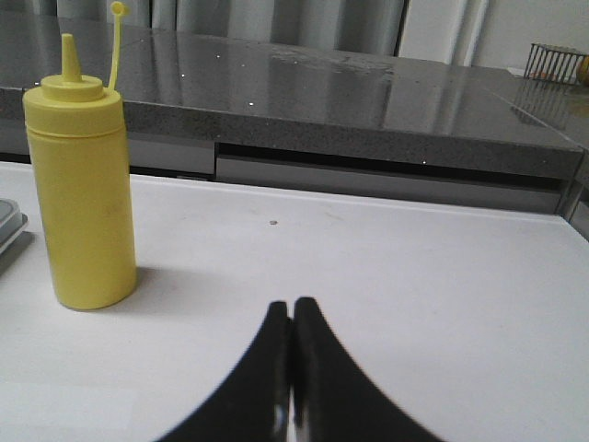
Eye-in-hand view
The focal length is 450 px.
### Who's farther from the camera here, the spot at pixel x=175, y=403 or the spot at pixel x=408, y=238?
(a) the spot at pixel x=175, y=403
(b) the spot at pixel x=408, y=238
b

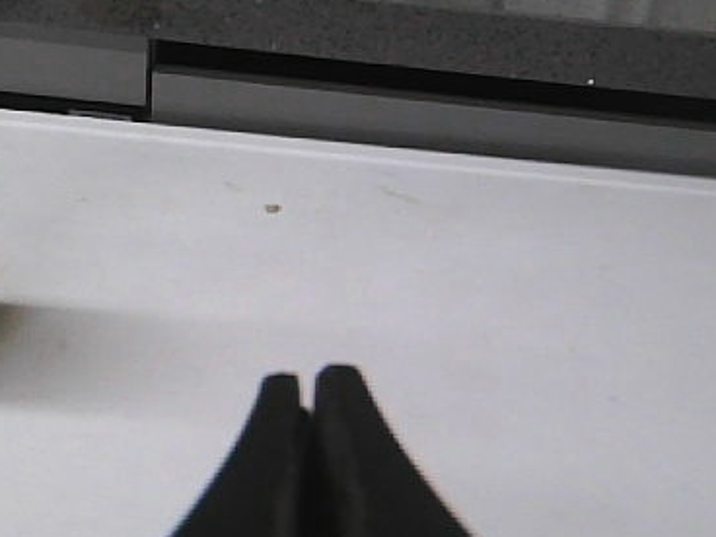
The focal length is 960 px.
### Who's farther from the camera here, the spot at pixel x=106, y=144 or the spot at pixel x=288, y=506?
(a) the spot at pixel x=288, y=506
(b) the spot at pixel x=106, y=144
b

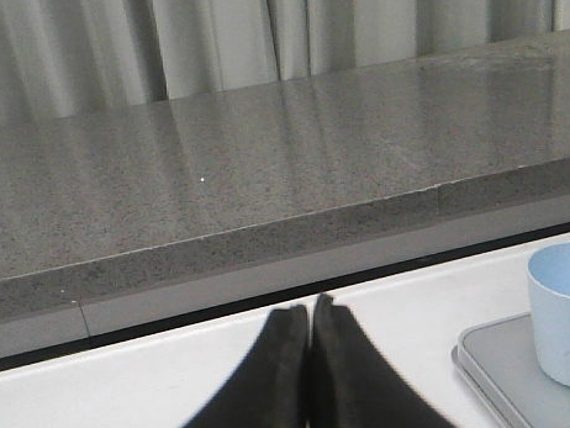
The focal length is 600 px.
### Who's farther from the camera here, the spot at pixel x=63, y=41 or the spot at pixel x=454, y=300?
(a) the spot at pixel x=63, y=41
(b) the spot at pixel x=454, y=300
a

